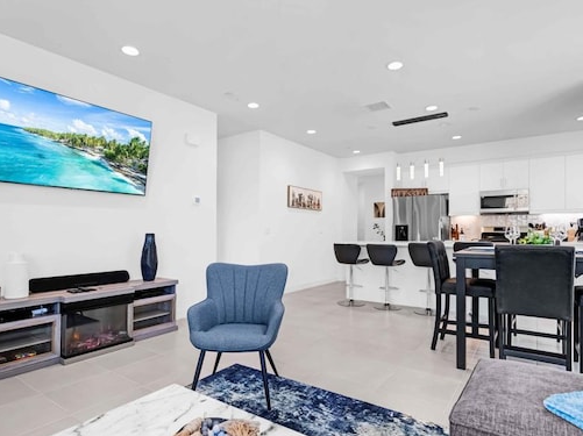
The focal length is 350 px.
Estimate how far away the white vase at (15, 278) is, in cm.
284.2
